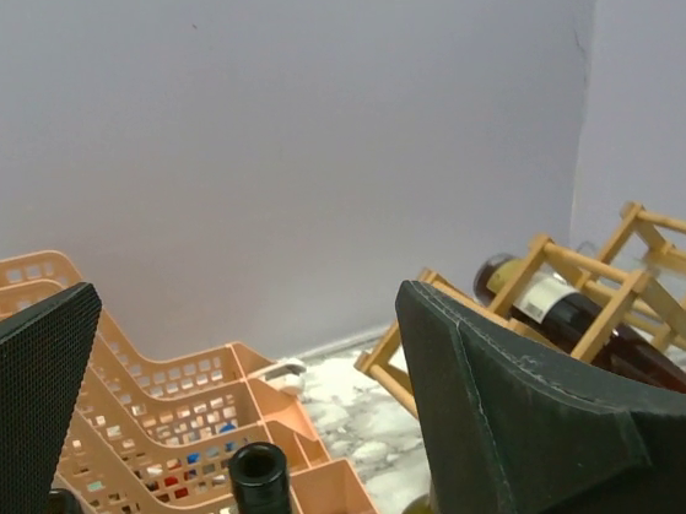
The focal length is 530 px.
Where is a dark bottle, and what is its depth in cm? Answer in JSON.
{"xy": [258, 471], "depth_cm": 26.5}
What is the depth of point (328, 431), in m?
0.67
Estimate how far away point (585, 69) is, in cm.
84.2
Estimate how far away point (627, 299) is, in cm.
48.8
